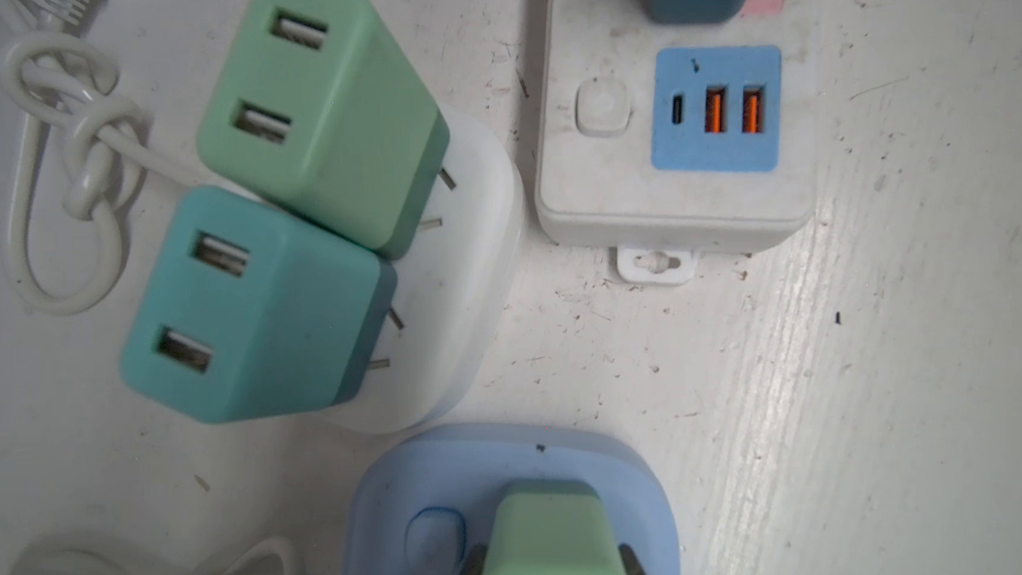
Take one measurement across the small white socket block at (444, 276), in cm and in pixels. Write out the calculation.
True size ≈ 8.8 cm
Opposite edges: (384, 433), (498, 140)
Apparent size = √((498 - 384)² + (433 - 140)²) = 314 px
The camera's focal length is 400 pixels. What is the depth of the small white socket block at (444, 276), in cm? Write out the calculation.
Depth = focal length · true size / apparent size = 400 · 8.8 / 314 = 11.2 cm
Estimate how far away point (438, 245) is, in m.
0.119
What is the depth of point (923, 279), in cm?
13.3
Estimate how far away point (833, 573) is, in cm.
13.1
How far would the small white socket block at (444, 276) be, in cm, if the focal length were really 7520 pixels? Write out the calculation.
Depth = focal length · true size / apparent size = 7520 · 8.8 / 314 = 210.8 cm
